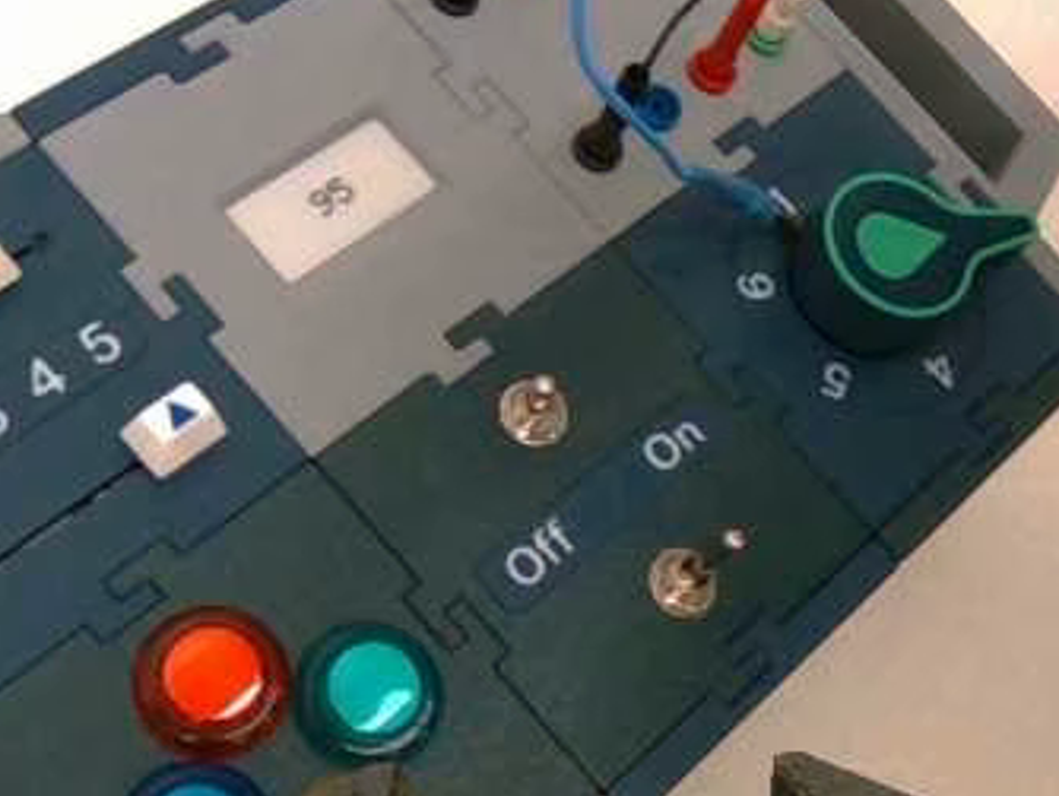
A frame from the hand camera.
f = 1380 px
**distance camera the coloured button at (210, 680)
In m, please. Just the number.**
0.281

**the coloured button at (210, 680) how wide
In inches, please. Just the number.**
1.2

